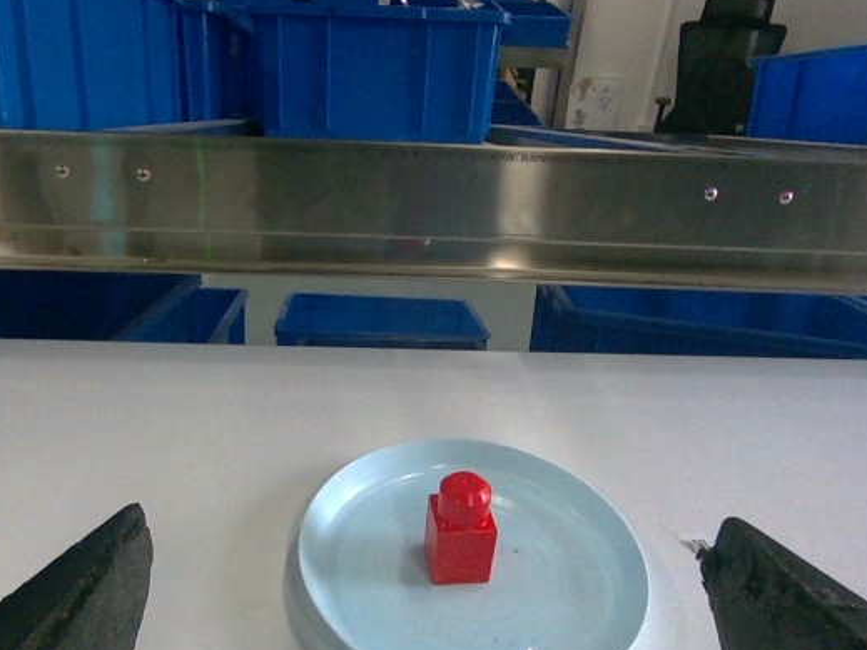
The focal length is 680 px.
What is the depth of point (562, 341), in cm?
84.0
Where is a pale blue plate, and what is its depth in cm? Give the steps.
Location: (558, 619)
Edge pixels: (305, 513), (637, 634)
Size in pixels = √((637 - 305)² + (634 - 513)²) = 353 px
Physical size ≈ 17.6 cm
Depth = focal length · physical size / size in pixels = 680 · 17.6 / 353 = 33.9 cm
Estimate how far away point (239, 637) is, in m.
0.325
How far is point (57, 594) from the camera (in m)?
0.078
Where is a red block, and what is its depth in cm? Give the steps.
Location: (461, 532)
Edge pixels: (461, 472), (461, 583)
Size in pixels = 583 - 472 = 111 px
Physical size ≈ 5.9 cm
Depth = focal length · physical size / size in pixels = 680 · 5.9 / 111 = 36.1 cm
